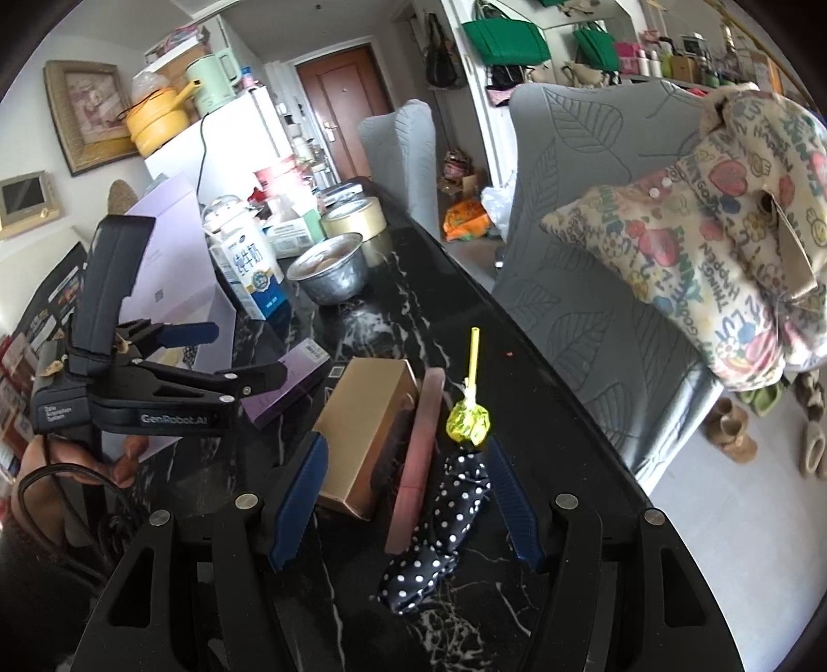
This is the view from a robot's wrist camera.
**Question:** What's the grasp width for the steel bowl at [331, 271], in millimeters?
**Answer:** 76

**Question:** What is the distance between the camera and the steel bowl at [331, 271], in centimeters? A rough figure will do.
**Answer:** 31

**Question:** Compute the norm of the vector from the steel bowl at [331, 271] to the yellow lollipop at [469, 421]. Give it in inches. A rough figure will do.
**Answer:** 9

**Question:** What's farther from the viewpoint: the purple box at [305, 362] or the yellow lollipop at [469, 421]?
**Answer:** purple box

